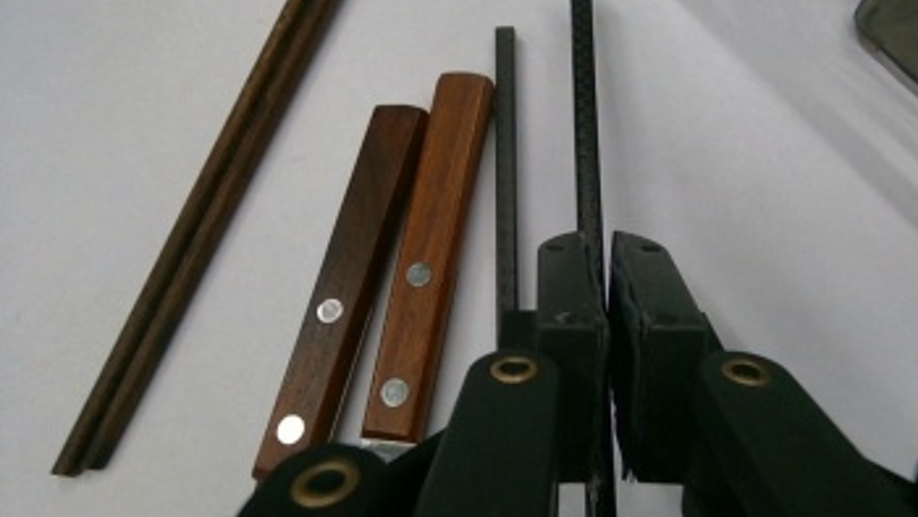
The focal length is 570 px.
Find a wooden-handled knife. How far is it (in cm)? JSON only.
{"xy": [423, 289], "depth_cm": 13.1}
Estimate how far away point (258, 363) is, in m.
0.14
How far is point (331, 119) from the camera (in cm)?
16.8
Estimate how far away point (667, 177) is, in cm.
14.9
